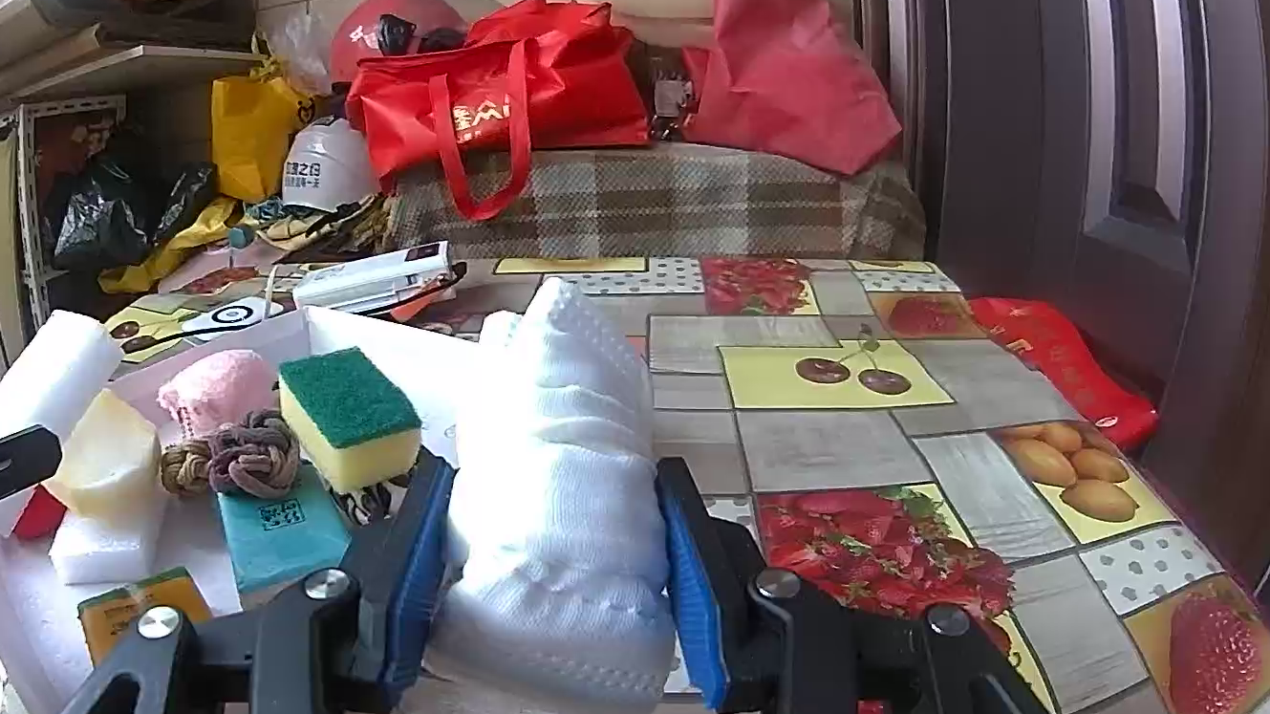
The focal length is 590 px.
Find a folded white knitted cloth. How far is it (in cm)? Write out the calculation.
Position in the image: (569, 486)
Edges: (460, 482), (659, 511)
Size in pixels = √((659 − 460)² + (511 − 482)²) = 201 px
Real size ≈ 3.6 cm
Depth = focal length × real size ÷ size in pixels = 590 × 3.6 ÷ 201 = 10.6 cm
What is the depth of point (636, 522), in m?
0.095
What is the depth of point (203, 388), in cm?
29.1
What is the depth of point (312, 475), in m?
0.235
